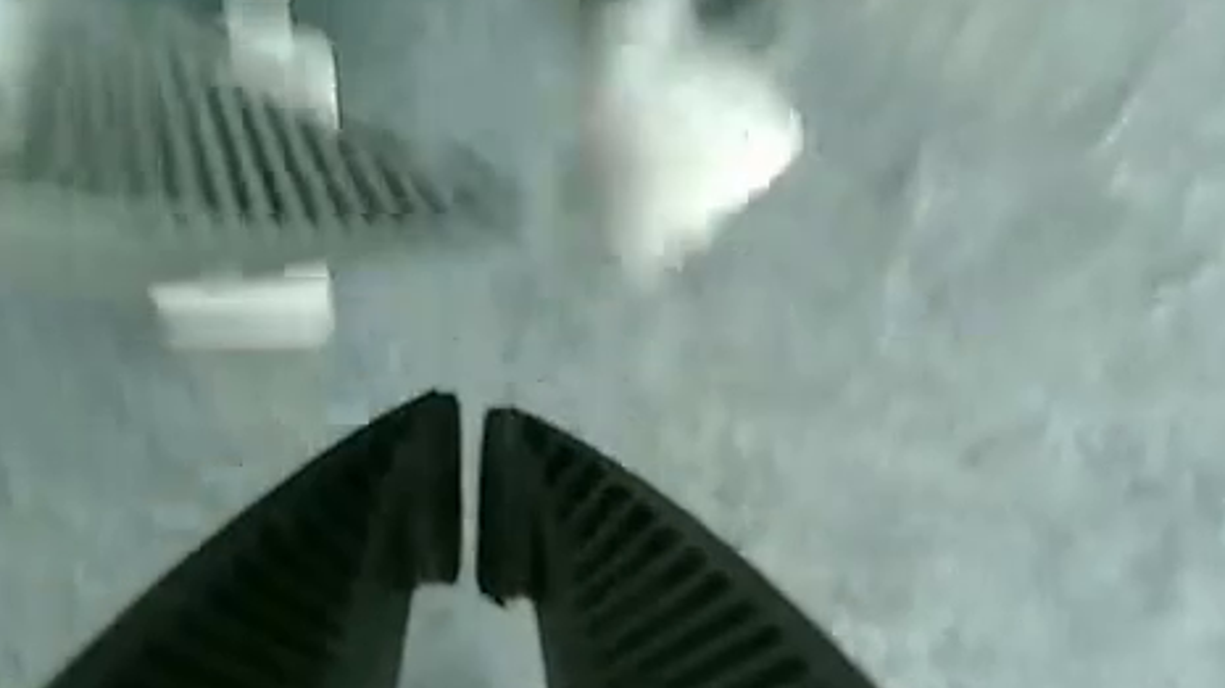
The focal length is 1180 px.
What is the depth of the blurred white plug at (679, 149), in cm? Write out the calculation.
True size ≈ 4.0 cm
Opposite edges: (596, 50), (733, 213)
Size in the image = √((733 − 596)² + (213 − 50)²) = 213 px
Distance = focal length × true size / size in the image = 1180 × 4.0 / 213 = 22.2 cm
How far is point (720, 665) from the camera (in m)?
0.091
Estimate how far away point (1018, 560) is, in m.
0.222
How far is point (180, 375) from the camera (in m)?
0.218
